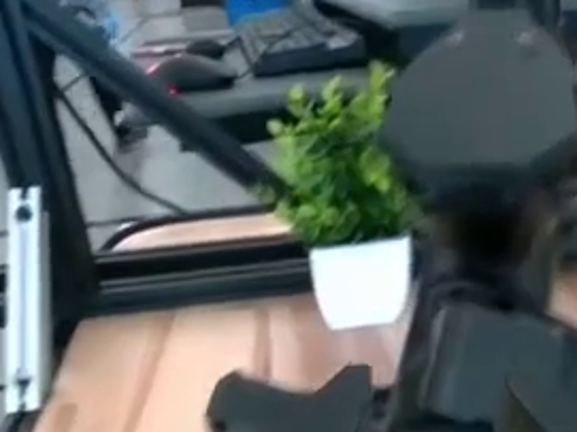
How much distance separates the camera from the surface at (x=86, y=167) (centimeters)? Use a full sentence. The surface at (x=86, y=167) lies at roughly 56.2 centimetres from the camera.
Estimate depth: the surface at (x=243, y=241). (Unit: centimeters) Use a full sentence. From the viewpoint of this photo, the surface at (x=243, y=241) is 59.8 centimetres away.
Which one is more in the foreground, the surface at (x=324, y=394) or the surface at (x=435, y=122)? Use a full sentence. Looking at the surface at (x=324, y=394) and the surface at (x=435, y=122), what sits nearer the lens is the surface at (x=324, y=394).
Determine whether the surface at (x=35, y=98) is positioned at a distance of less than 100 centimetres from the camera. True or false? True
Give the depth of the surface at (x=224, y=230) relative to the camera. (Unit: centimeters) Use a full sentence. The camera's distance to the surface at (x=224, y=230) comes out to 63.0 centimetres.
